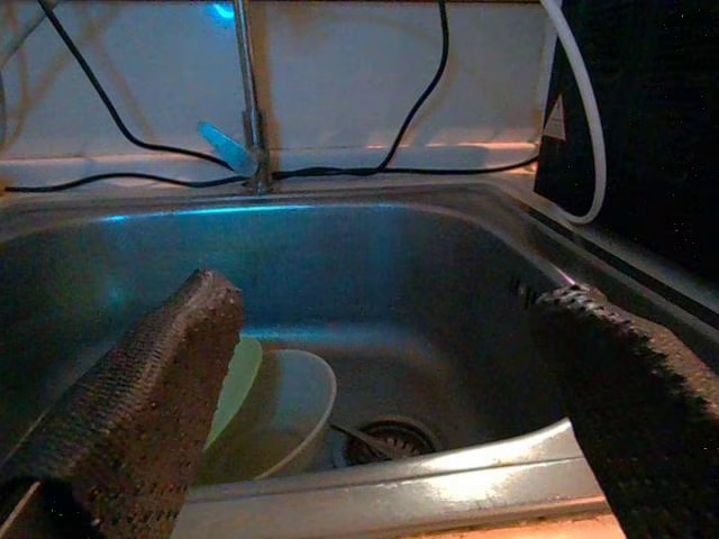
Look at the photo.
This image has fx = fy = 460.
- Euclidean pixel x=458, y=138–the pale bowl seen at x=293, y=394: 37.5 cm
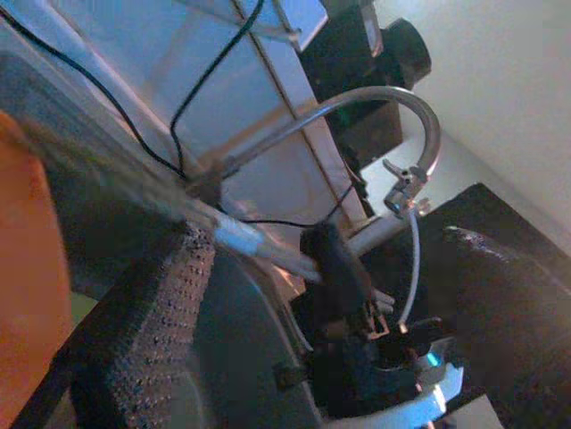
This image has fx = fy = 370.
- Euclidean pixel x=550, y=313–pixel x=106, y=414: 7.9 cm
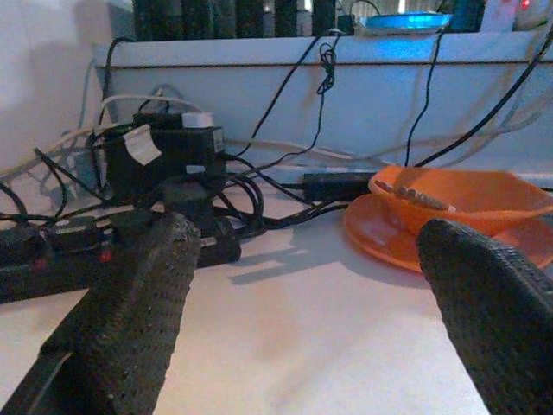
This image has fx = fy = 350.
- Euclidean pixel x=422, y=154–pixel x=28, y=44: 58.5 cm
